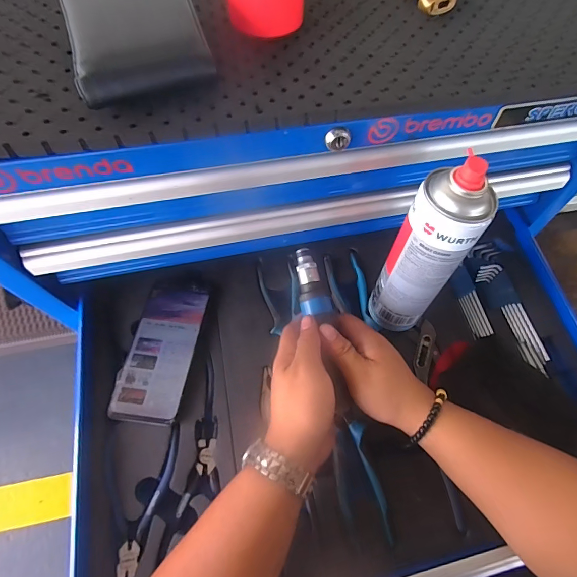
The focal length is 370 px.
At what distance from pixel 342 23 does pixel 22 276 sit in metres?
0.382

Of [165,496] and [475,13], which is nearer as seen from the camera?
[475,13]

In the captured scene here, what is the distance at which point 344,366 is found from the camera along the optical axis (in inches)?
13.31

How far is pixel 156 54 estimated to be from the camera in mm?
268

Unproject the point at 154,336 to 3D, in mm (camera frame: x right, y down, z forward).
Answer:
(-155, 56, 450)

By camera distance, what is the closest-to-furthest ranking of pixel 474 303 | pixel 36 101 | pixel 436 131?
pixel 36 101 → pixel 436 131 → pixel 474 303

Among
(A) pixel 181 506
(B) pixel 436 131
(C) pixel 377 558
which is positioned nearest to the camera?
(B) pixel 436 131

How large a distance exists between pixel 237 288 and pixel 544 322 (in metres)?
0.407

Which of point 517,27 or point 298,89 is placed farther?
point 517,27

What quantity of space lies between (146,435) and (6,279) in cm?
20.3

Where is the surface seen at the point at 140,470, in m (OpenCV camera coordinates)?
(-0.150, 0.188, 0.395)

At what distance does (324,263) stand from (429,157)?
0.197 meters

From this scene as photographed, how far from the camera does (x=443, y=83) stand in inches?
11.55

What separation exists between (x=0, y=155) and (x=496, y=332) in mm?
504

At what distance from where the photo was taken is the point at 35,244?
390 millimetres

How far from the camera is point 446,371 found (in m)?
0.416

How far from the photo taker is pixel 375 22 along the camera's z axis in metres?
0.327

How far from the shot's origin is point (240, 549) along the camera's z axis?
0.882 ft

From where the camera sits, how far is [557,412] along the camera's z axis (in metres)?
0.391

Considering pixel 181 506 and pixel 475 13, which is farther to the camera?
pixel 181 506

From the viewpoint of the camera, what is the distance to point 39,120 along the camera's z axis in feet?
0.892

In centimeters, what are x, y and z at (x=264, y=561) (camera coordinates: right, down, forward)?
(-1.7, 20.5, 27.8)

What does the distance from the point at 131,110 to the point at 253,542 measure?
32.5cm
